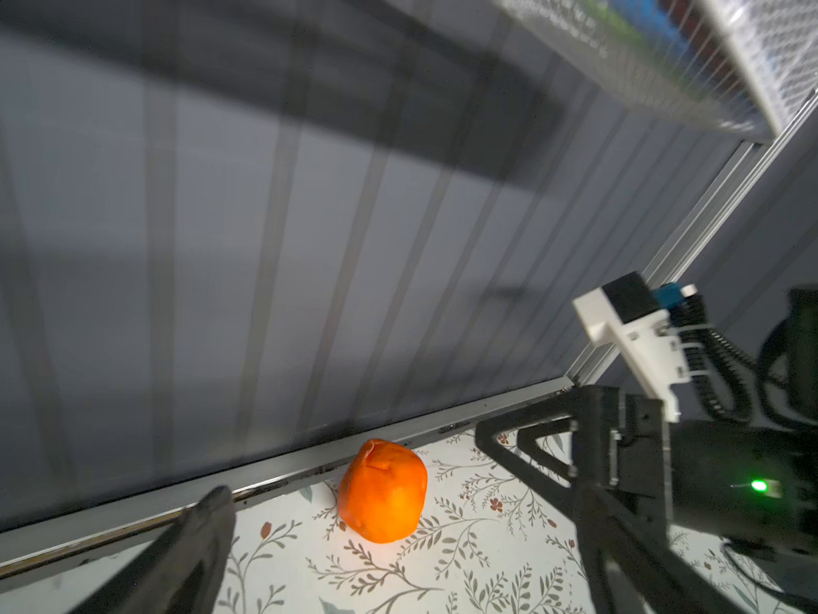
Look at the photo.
Determine whether the orange located at (384, 482) is positioned to the right of the gripper in the frame.
No

Tool tip moves 5.8 centimeters along its heading. Still short of the orange located at (384, 482) afterwards?
Yes

